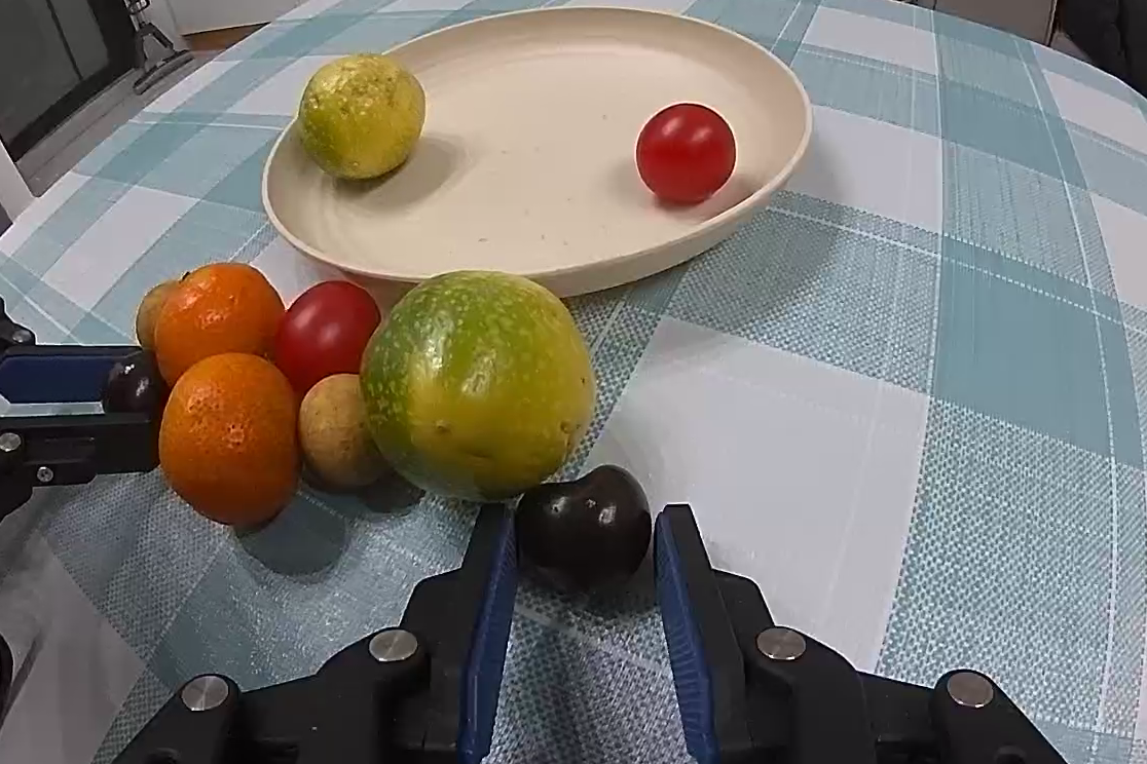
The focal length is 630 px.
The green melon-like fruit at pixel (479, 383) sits 106 millimetres from the camera.
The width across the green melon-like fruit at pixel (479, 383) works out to 44 millimetres.
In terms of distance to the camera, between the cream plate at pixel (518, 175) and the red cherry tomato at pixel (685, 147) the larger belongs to the cream plate.
